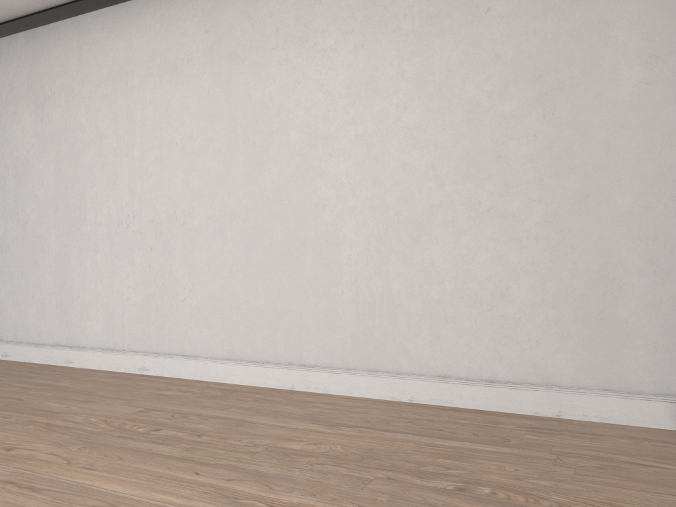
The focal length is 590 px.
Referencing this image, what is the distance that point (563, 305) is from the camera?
2.64 m

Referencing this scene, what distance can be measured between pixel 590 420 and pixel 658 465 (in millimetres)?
558

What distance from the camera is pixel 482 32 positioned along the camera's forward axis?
2.81 m

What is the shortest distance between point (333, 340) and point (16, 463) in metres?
1.58

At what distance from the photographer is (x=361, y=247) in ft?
10.2

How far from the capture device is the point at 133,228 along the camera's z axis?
384 centimetres

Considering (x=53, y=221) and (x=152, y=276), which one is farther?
(x=53, y=221)

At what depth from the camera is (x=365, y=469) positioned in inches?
78.5

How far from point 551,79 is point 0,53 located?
13.3 feet

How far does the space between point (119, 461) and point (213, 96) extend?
2.24 metres

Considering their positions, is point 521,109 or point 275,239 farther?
point 275,239

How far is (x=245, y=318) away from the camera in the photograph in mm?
3430

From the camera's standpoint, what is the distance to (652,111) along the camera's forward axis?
2483 mm

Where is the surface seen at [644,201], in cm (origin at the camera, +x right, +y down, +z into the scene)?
(131, -25, 250)

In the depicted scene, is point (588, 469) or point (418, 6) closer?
point (588, 469)

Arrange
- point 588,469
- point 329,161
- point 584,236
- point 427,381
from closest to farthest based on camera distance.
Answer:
point 588,469 → point 584,236 → point 427,381 → point 329,161

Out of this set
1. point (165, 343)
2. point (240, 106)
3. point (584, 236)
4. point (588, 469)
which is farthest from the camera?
point (165, 343)

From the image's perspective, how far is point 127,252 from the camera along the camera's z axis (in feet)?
12.7

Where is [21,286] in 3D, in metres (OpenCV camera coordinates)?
(-2.35, 0.21, 4.35)

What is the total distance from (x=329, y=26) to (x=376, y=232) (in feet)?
3.81

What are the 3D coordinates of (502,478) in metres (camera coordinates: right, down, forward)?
(0.53, 0.71, 1.89)

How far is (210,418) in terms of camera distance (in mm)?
2662

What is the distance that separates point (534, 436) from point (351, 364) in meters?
1.06
